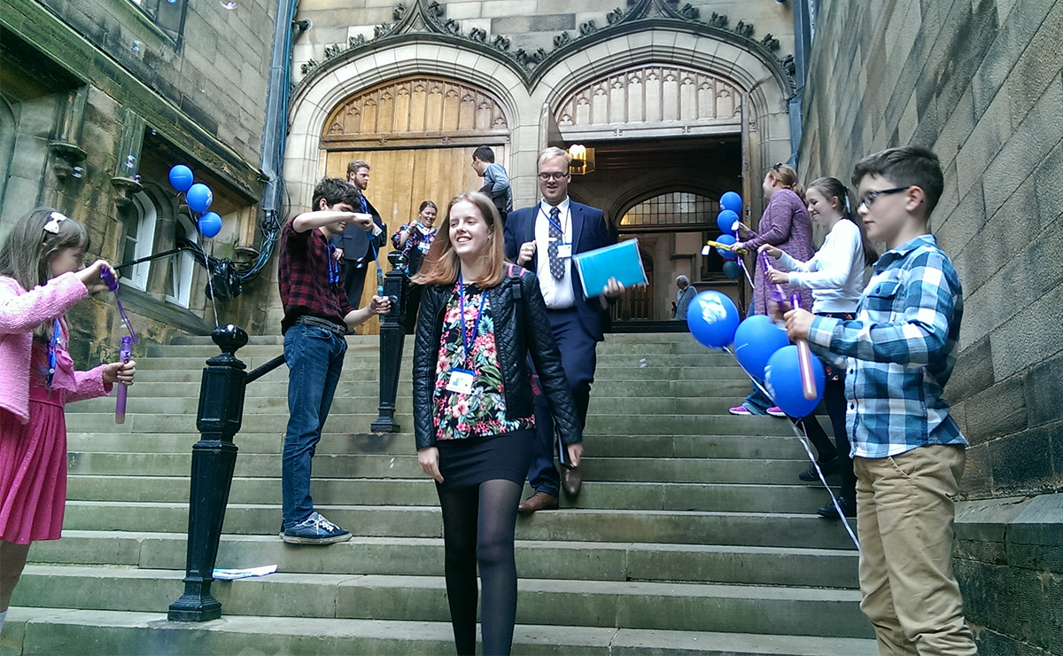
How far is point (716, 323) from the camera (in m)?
4.125
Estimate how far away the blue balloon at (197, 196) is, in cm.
790.6
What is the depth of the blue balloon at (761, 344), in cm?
393.8
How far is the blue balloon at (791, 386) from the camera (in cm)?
345.9
